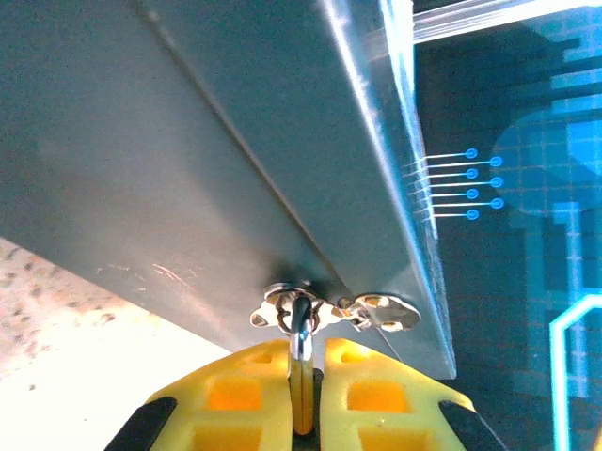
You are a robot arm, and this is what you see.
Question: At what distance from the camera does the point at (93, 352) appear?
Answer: 10.8 centimeters

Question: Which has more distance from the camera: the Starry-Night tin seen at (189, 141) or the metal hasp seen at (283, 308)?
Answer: The metal hasp

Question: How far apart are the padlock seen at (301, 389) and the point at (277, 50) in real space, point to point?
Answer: 5.8 centimeters

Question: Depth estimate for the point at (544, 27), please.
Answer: 61.8 centimeters

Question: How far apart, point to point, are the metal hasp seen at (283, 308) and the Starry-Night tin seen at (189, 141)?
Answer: 5.0 centimeters

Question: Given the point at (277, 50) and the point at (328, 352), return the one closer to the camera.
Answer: The point at (277, 50)

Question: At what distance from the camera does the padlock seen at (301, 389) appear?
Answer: 6.8 centimeters

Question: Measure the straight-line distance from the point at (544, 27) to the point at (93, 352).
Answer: 79.2 centimeters

